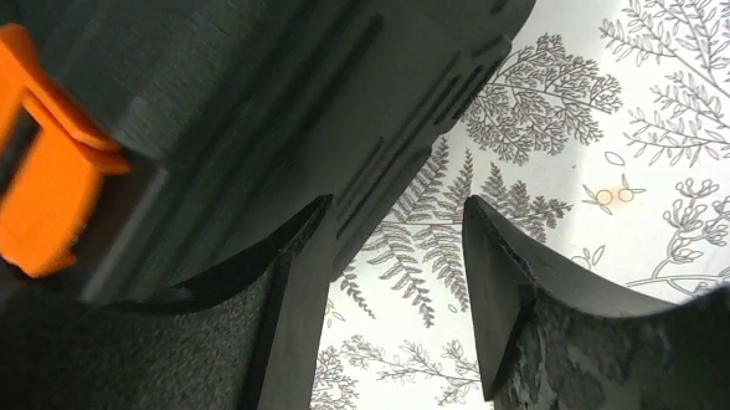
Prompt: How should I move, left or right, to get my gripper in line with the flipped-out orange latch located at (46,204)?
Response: left

